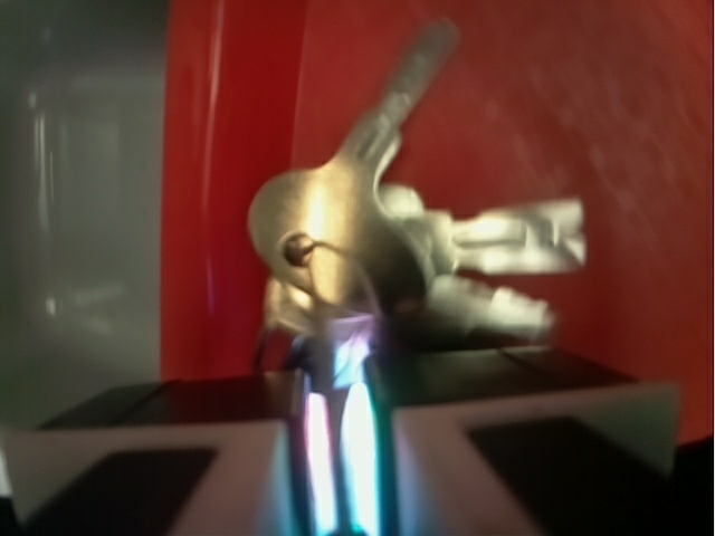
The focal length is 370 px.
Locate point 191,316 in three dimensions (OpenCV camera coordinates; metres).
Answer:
(-0.025, 0.007, 0.062)

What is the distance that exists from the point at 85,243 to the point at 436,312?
0.15 m

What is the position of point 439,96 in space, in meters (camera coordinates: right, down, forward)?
(0.015, -0.027, 0.056)

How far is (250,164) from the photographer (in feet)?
0.20

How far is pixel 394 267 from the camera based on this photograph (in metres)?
0.06

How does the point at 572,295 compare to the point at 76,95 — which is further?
the point at 76,95

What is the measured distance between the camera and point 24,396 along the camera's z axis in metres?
0.14

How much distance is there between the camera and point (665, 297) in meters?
0.05

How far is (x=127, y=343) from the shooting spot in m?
0.15

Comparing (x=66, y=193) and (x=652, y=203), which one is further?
(x=66, y=193)

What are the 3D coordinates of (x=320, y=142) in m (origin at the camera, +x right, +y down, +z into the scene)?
(-0.003, -0.022, 0.063)

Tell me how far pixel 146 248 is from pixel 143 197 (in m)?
0.02

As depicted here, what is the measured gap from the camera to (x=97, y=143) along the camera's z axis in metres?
0.13

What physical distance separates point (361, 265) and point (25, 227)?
6.41 inches

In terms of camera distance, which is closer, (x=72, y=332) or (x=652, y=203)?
(x=652, y=203)

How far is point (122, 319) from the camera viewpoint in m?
0.15

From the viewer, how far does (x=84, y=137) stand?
13.4 centimetres

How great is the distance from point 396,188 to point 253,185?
24 millimetres

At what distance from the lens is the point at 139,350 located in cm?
15.4

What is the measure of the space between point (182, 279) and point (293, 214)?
0.02 meters
